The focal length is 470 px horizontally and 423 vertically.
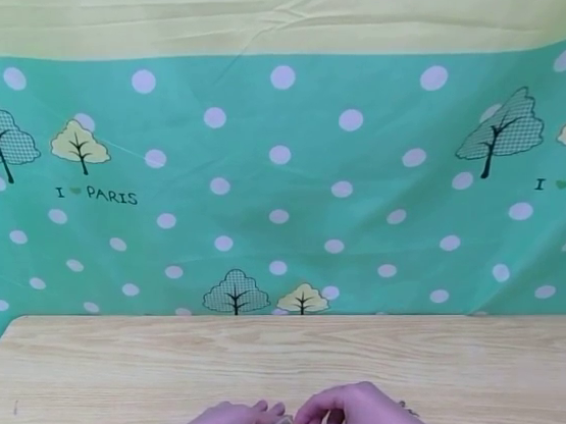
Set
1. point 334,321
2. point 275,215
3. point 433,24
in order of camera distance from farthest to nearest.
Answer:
point 334,321 → point 275,215 → point 433,24

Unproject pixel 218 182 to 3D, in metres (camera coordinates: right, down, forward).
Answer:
(-0.085, -0.044, 0.634)

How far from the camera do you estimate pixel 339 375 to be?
656 millimetres

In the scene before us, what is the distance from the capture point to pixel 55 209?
62.2cm

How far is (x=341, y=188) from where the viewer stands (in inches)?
25.50

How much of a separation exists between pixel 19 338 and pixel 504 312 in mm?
755

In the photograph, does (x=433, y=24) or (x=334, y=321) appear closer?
(x=433, y=24)

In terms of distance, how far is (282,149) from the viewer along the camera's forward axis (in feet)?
2.016

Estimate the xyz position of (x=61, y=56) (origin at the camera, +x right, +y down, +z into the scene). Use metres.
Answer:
(-0.241, -0.191, 0.509)

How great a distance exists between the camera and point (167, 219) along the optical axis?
64.5cm

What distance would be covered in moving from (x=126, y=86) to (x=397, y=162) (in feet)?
1.113

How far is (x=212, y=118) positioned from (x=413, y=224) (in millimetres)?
320

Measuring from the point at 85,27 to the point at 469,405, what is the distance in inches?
26.00

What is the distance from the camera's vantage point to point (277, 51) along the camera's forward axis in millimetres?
546

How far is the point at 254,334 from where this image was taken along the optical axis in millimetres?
717

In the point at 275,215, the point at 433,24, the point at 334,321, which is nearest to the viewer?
the point at 433,24

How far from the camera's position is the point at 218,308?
749mm

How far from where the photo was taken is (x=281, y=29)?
53.9 cm

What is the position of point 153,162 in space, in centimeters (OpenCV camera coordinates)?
(-16.3, -7.1, 59.4)

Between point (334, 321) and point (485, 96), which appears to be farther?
point (334, 321)

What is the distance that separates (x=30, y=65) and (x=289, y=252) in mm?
432

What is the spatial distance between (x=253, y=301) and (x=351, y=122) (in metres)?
0.332
